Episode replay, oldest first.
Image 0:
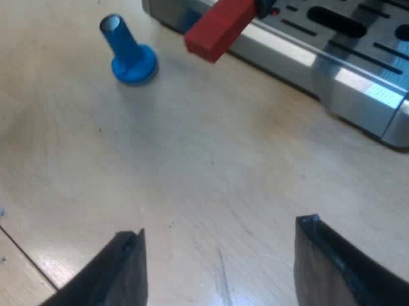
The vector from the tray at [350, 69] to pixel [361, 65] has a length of 1 centimeter.
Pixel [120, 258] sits 10 centimeters from the camera.
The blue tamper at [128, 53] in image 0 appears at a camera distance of 42 centimeters.
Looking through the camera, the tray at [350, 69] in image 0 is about 34 centimeters away.
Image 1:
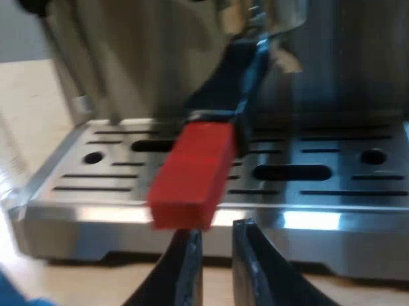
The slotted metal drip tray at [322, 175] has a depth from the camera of 29 centimeters.
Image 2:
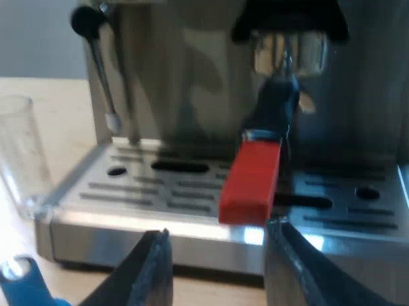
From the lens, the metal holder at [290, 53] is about 28 centimeters away.
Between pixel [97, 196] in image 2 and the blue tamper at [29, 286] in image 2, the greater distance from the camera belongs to pixel [97, 196] in image 2.
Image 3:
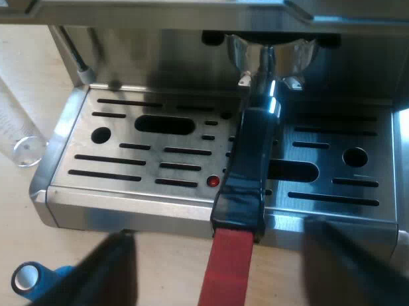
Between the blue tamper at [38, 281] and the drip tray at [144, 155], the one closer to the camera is the blue tamper.
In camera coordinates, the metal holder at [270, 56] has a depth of 24 centimeters.
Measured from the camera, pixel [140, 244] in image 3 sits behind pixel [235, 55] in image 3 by 12 centimeters.
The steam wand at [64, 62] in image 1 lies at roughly 35 centimeters from the camera.
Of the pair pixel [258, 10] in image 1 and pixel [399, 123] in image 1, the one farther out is pixel [399, 123] in image 1.
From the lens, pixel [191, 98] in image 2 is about 39 centimeters away.
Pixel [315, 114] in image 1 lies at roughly 34 centimeters from the camera.
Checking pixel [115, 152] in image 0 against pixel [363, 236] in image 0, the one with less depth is pixel [363, 236] in image 0.
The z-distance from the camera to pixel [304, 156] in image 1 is 30 centimeters.
